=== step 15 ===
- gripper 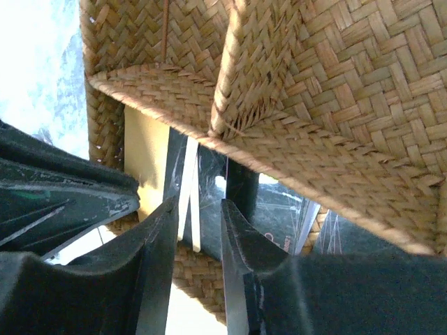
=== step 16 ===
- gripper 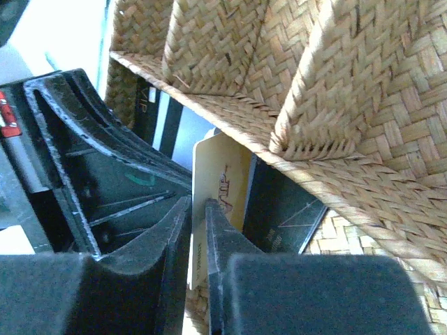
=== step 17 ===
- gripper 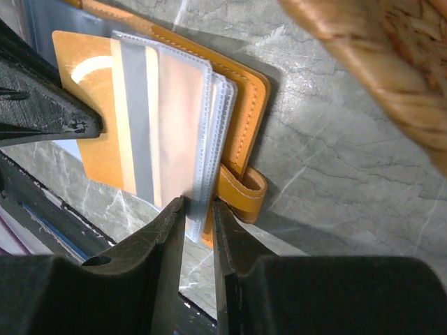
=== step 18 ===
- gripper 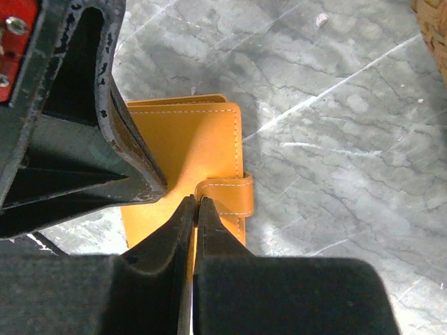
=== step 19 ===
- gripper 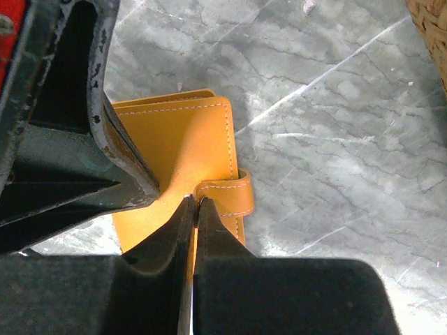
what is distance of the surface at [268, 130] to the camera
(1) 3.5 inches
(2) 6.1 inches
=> (2) 6.1 inches
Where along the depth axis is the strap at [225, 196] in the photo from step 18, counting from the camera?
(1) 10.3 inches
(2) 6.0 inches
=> (2) 6.0 inches
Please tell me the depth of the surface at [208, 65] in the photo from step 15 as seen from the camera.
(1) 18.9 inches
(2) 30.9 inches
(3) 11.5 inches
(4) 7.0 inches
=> (4) 7.0 inches
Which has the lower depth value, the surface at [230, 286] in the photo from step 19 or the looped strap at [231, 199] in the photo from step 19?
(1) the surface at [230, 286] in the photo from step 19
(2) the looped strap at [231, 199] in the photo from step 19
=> (1) the surface at [230, 286] in the photo from step 19
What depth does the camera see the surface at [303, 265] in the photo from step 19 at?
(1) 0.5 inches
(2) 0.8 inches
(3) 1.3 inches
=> (3) 1.3 inches
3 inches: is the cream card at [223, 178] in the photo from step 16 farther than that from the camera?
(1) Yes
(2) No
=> (1) Yes
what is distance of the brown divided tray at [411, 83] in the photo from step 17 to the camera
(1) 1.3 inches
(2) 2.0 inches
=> (1) 1.3 inches
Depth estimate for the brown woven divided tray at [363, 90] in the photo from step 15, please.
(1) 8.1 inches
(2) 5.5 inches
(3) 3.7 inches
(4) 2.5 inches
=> (2) 5.5 inches
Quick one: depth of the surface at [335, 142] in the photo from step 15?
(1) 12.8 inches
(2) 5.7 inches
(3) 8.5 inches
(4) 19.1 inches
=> (2) 5.7 inches
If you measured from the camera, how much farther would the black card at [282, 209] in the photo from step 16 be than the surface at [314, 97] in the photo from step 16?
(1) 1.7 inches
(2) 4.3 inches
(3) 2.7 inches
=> (3) 2.7 inches
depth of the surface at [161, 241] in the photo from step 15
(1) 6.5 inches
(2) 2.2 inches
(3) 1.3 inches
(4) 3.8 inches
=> (4) 3.8 inches
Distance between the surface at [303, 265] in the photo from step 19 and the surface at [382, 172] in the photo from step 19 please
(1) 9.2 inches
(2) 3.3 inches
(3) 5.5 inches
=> (3) 5.5 inches
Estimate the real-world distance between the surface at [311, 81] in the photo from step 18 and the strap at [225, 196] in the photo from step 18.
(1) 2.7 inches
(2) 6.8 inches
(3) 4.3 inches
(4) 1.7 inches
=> (1) 2.7 inches
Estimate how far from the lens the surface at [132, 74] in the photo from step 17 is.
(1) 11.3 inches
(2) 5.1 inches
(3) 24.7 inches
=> (2) 5.1 inches
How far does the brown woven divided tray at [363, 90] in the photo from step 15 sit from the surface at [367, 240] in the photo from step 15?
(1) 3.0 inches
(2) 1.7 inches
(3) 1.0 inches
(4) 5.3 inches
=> (1) 3.0 inches
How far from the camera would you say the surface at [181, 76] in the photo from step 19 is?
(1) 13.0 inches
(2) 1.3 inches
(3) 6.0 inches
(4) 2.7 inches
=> (3) 6.0 inches
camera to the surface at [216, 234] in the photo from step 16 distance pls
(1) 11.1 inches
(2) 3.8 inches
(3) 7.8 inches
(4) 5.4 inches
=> (2) 3.8 inches
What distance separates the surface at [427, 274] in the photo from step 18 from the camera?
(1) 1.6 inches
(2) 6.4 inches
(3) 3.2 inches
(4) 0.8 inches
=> (2) 6.4 inches
